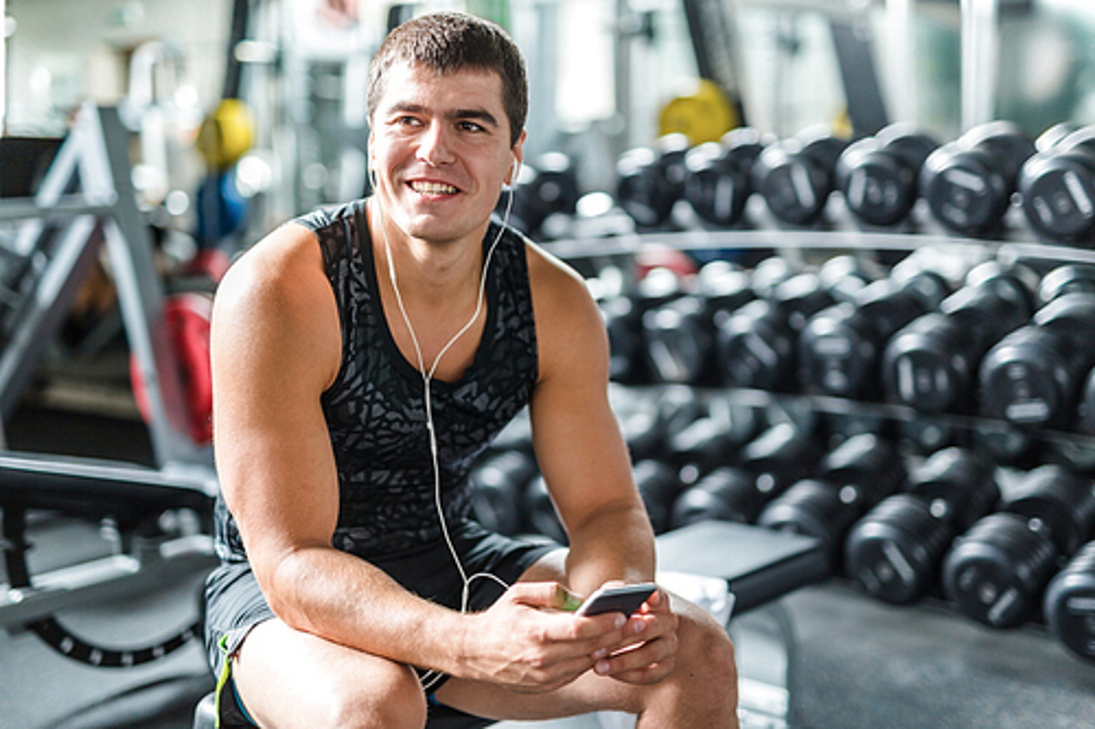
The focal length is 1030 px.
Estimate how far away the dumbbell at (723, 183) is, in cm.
293.6
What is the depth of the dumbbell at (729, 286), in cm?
305.3
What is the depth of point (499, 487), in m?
3.039
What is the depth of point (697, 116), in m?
4.035
